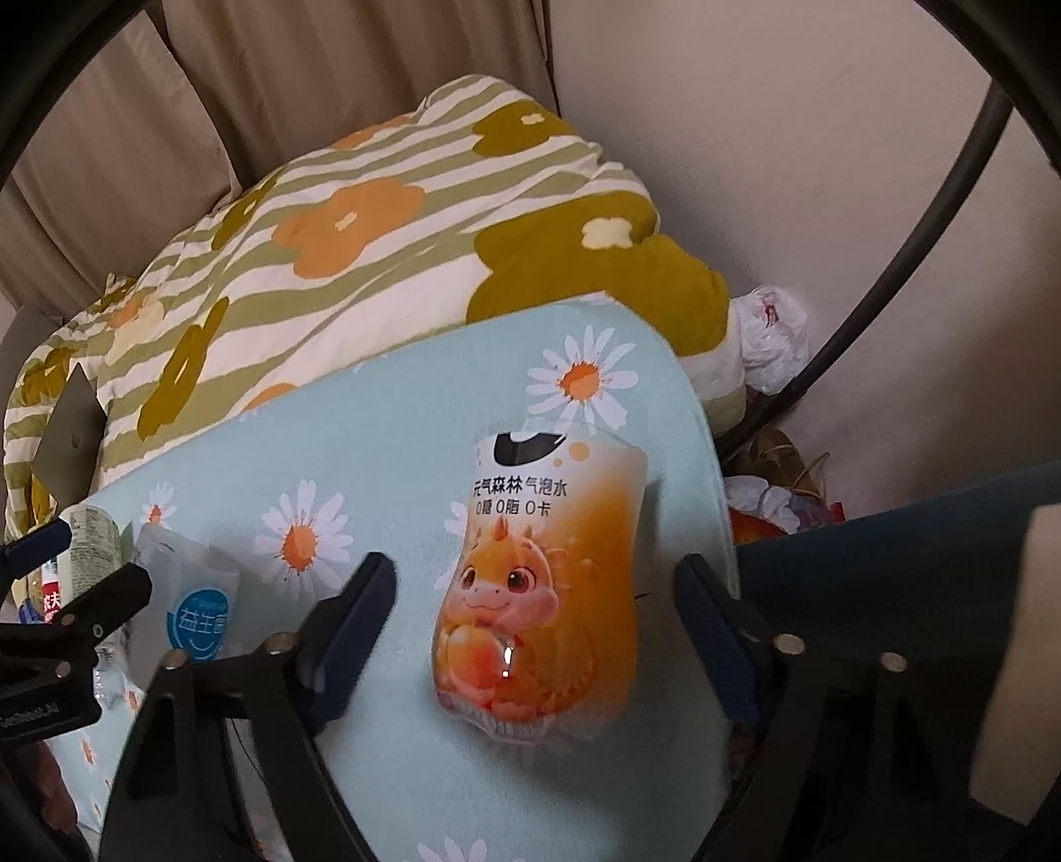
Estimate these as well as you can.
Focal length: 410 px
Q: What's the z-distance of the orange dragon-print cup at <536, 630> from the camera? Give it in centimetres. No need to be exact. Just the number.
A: 9
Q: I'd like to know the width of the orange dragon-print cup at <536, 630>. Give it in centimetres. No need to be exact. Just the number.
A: 5
